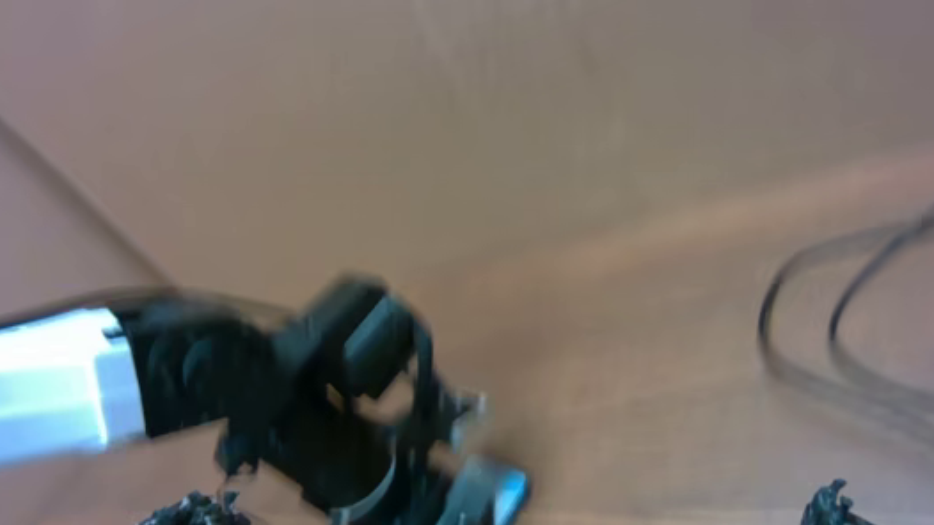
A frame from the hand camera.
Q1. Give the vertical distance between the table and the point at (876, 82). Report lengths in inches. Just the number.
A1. 2.9

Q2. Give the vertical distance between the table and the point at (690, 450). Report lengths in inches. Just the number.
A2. 0.0

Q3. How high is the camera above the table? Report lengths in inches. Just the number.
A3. 14.9

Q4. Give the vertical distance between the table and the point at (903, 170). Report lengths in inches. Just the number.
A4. 0.0

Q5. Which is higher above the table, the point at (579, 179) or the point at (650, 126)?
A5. point at (650, 126)

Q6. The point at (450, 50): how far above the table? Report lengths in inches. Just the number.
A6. 9.8

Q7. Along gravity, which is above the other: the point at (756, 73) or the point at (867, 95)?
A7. point at (756, 73)

